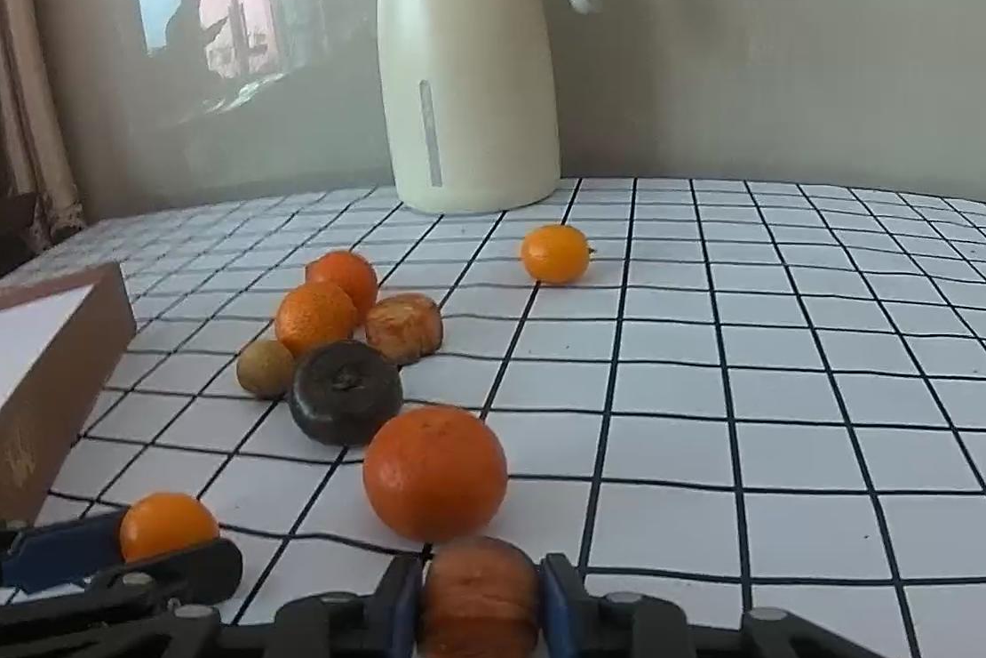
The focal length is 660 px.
> What does the dark fruit at 345,389 measure across? I need it in centimetres.
4.2 centimetres
> Hey, which is nearer the camera, the large orange at 434,465 or the dark fruit at 345,389?
the large orange
